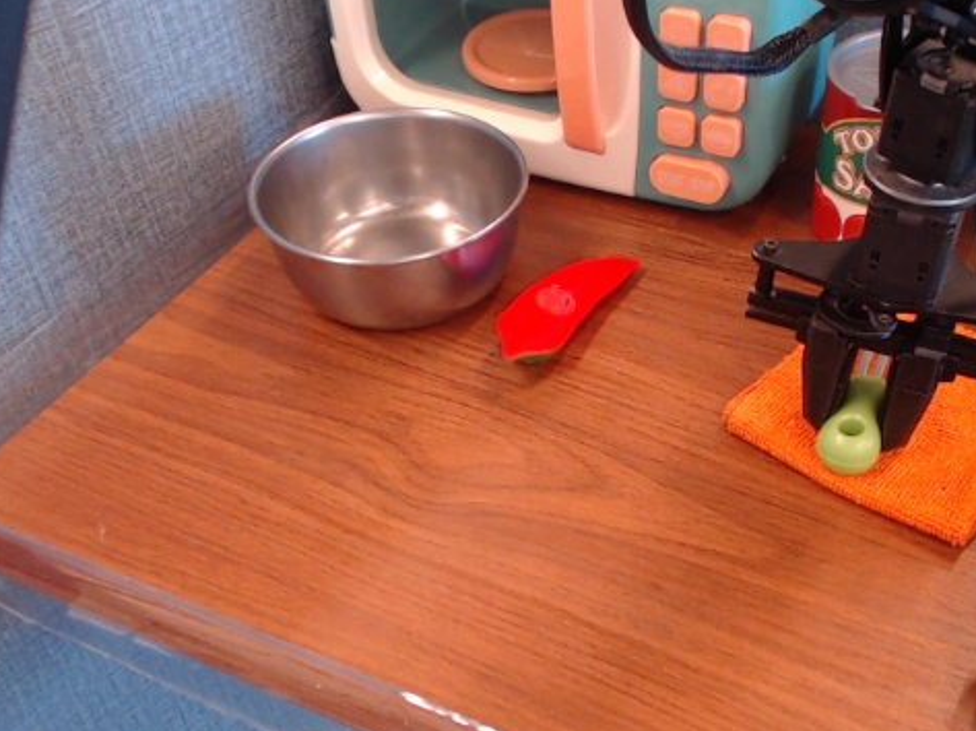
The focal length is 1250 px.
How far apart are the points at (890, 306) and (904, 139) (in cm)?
6.0
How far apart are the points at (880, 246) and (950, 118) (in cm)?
5.2
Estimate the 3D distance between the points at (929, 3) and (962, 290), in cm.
12.5
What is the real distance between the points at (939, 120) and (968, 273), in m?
0.08
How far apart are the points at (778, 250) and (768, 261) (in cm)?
0.5
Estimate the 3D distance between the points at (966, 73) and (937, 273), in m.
0.07
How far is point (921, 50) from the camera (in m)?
0.39
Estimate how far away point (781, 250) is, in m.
0.45
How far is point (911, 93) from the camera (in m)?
0.38
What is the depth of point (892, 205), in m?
0.41
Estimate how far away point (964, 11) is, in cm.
33.5
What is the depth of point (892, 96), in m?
0.39
